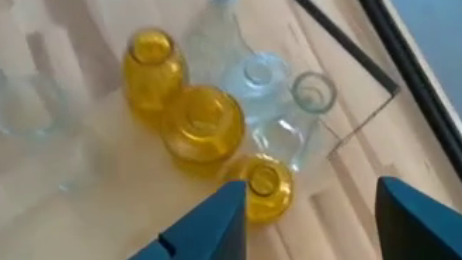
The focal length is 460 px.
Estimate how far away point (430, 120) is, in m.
0.567
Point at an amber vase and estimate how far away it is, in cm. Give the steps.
Location: (202, 121)
Endpoints: (176, 161), (228, 95)
Apparent span = √((228 - 176)² + (161 - 95)²) = 84 px
Physical span ≈ 7.1 cm
Depth = focal length × physical span / apparent span = 460 × 7.1 / 84 = 38.9 cm
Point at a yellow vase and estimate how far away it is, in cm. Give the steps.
Location: (266, 174)
Endpoints: (248, 156), (280, 215)
Apparent span = √((280 - 248)² + (215 - 156)²) = 67 px
Physical span ≈ 5.5 cm
Depth = focal length × physical span / apparent span = 460 × 5.5 / 67 = 37.8 cm
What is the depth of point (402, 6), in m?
1.724
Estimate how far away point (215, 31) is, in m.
0.415
